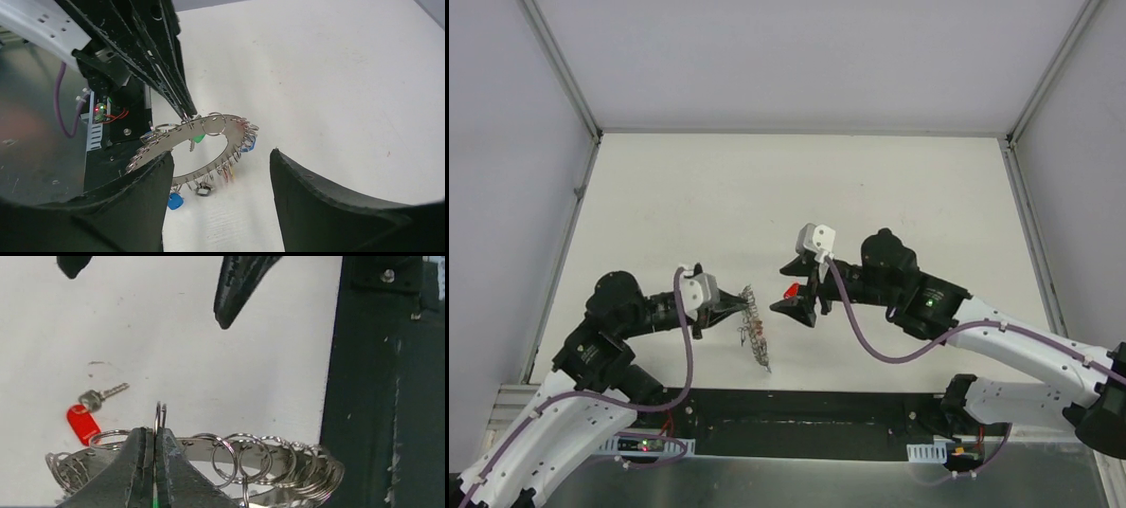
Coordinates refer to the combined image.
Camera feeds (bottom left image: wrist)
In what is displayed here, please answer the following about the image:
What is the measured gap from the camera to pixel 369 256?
489mm

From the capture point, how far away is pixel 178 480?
9.3 centimetres

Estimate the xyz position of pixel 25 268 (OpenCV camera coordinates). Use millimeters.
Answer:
(-250, -144, 491)

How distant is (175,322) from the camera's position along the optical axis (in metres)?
0.457

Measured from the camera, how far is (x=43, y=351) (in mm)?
438

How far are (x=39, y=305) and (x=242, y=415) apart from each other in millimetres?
274

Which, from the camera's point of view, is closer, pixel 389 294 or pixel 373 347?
pixel 373 347

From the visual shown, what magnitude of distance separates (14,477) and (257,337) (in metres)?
0.284

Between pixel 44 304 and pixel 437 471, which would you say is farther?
pixel 44 304

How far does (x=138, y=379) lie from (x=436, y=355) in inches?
11.59

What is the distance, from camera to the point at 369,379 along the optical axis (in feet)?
1.383

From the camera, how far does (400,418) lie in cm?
40.2

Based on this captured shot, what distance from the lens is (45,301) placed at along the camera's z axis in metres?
0.468

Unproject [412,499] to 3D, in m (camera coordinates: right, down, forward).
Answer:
(0.156, 0.098, 0.366)

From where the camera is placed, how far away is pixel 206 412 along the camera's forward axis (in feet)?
1.325

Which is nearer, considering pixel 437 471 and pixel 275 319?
pixel 437 471

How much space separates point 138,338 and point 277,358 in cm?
15.0
